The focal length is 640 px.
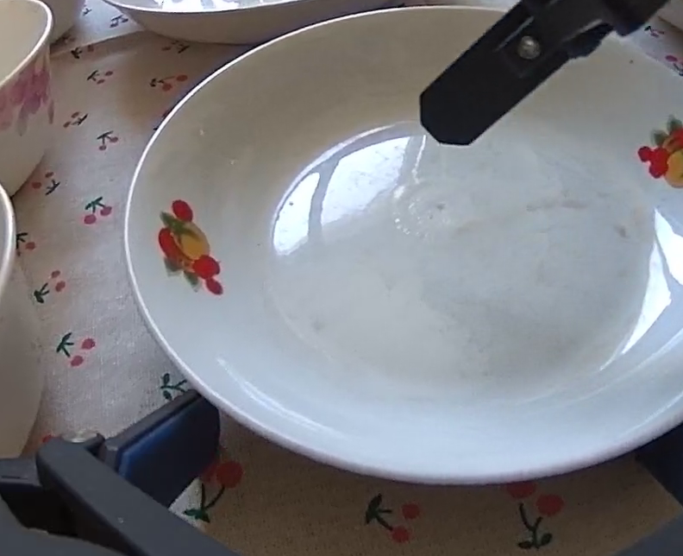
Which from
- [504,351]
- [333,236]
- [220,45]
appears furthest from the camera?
[220,45]

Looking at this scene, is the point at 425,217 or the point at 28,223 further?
the point at 28,223

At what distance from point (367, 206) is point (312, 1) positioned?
0.100m

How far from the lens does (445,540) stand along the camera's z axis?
0.441 ft

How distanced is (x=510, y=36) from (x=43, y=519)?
133 millimetres

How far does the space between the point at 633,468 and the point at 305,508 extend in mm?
78

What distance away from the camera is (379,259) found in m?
0.177

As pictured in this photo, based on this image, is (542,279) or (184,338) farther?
(542,279)

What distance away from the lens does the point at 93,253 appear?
0.204 m

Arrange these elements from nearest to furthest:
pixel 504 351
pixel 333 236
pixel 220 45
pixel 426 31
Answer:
pixel 504 351 → pixel 333 236 → pixel 426 31 → pixel 220 45

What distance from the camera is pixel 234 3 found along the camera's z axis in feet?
1.012

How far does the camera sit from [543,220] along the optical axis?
18.0cm

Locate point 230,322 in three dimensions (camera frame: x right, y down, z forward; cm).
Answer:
(-2.8, 1.1, 15.8)

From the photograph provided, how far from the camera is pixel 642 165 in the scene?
18.4 cm

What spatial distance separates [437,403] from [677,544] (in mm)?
84

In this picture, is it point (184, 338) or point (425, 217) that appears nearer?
point (184, 338)

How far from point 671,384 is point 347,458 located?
0.234 ft

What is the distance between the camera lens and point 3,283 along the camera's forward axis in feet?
0.415

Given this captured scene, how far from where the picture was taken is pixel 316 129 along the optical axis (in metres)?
0.205

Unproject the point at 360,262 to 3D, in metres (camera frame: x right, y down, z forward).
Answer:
(0.005, -0.004, 0.177)

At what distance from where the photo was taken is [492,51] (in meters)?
0.137

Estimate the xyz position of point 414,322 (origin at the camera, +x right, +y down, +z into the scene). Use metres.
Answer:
(0.019, 0.011, 0.164)

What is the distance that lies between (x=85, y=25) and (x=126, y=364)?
0.229m
